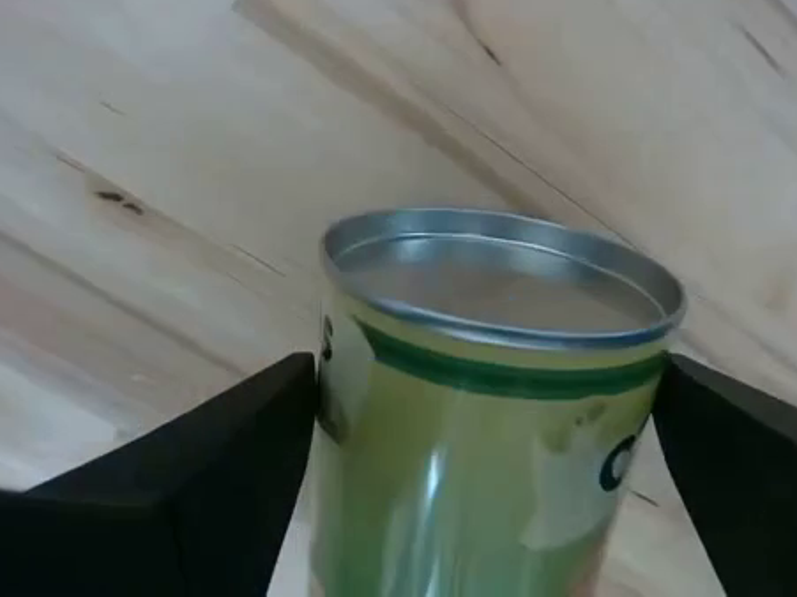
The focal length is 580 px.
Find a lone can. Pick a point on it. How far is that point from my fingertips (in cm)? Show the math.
Where the fingertips would meet: at (487, 379), depth ≈ 10.9 cm
Lone can: at (488, 401), depth ≈ 8.0 cm
Ahead = object depth − fingertip depth = 8.0 − 10.9 = -2.9 cm
Right of the fingertips ≈ -0.3 cm
Down from the fingertips ≈ -0.2 cm
Straight-line distance = √(ahead² + right² + down²) = √((-2.9)² + (-0.3)² + (-0.2)²) = 2.9 cm
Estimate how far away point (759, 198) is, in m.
0.139
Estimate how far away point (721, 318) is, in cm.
15.0
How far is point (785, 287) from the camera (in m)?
0.147
